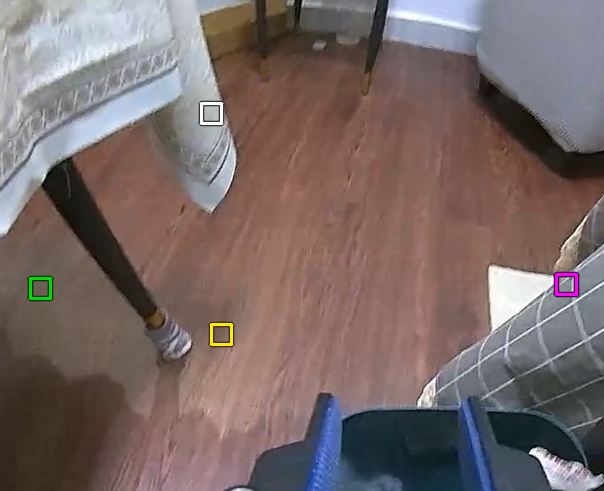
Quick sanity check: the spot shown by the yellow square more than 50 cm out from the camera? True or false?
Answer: True
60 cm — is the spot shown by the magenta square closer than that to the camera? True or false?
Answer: True
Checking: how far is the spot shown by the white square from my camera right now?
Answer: 46.1 cm
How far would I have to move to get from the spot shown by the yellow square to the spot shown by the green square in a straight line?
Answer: 37.9 cm
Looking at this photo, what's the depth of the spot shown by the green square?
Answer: 82.5 cm
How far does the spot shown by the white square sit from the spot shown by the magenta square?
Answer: 35.5 cm
